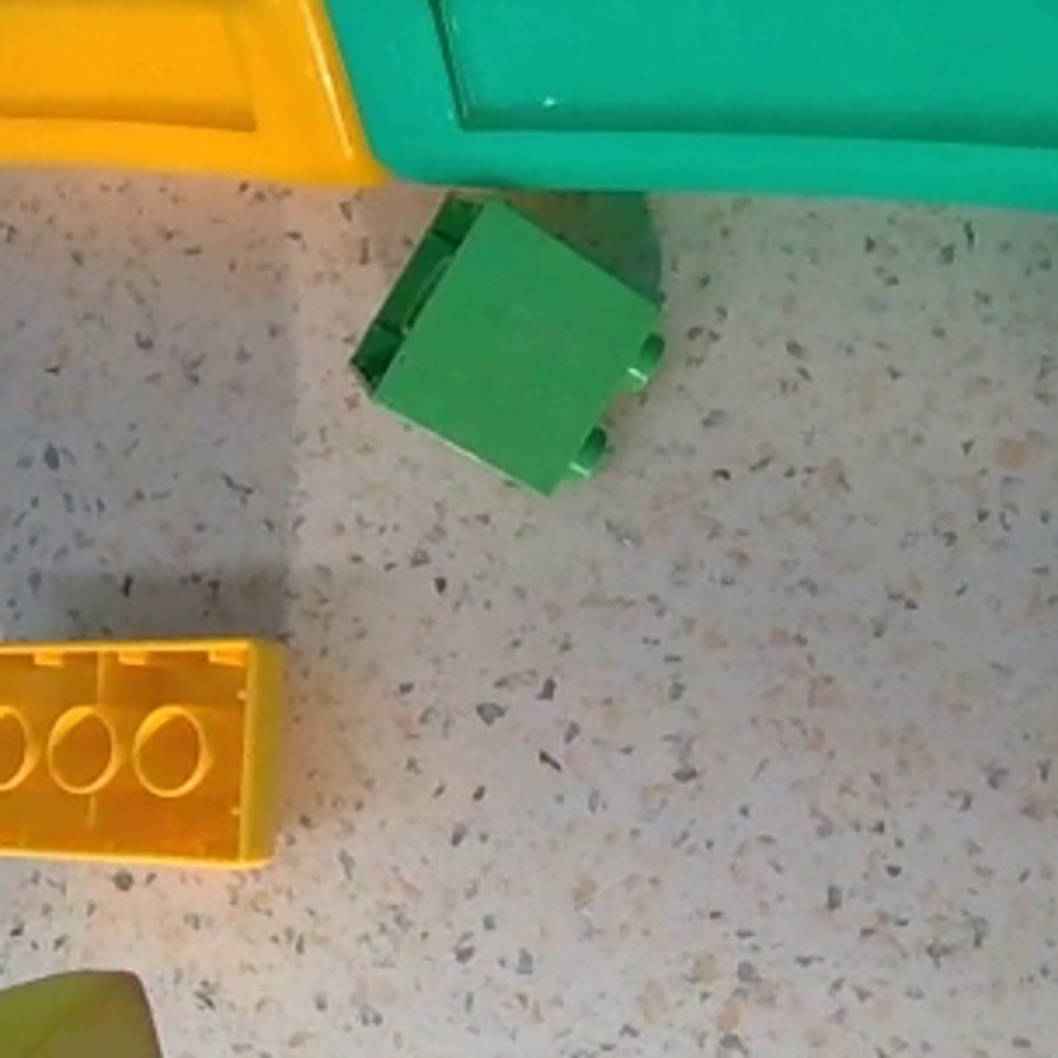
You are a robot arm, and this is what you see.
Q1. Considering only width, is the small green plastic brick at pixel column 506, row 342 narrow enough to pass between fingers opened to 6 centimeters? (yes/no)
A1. Yes

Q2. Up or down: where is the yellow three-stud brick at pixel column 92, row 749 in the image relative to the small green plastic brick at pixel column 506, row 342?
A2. down

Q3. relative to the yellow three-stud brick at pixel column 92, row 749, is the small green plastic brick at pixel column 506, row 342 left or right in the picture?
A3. right

